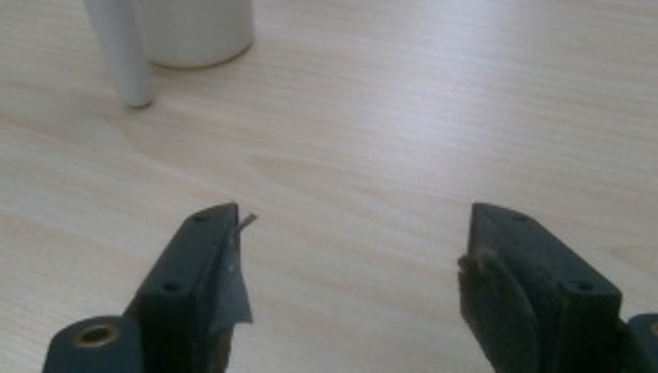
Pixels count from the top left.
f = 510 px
Prompt: What distance is the point at (359, 275) from the camera at?
Response: 182 mm

Prompt: What depth would a depth sensor at the camera report for the point at (595, 79)?
Response: 278 mm

Prompt: Depth estimate for the point at (343, 178), please.
Response: 219 mm

